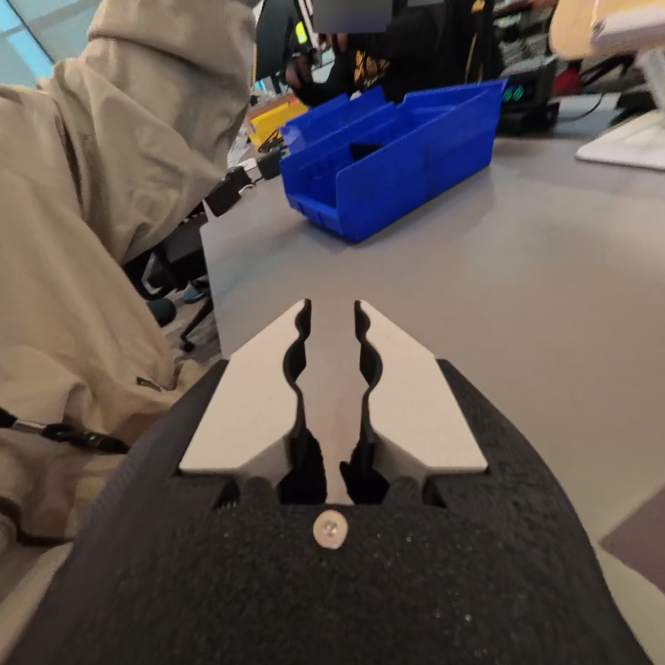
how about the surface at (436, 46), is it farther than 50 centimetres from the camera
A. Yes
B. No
A

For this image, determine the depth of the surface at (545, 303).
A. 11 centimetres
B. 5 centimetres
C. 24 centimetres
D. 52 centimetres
C

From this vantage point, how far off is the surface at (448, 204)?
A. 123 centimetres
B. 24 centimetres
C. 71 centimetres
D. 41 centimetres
D

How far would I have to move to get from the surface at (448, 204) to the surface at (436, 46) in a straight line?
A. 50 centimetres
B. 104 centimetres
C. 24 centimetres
B

